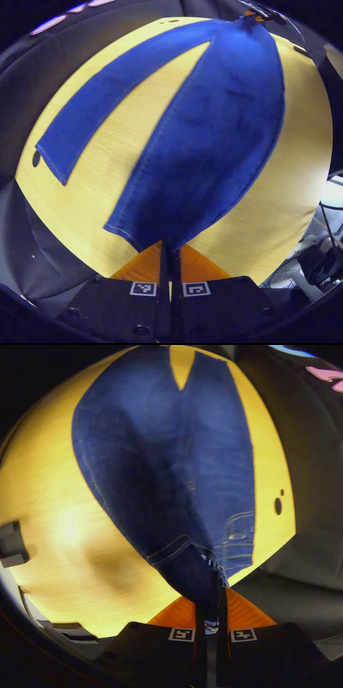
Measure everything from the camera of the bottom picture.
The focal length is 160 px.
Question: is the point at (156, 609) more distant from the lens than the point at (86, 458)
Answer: yes

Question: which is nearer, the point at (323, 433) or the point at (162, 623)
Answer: It looks like the point at (162, 623) is nearer.

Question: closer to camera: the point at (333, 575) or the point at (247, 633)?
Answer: I'd say the point at (247, 633).

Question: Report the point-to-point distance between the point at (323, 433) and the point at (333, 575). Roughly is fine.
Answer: I'd say 57 cm.

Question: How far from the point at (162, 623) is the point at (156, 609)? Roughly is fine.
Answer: Roughly 15 cm in a straight line.

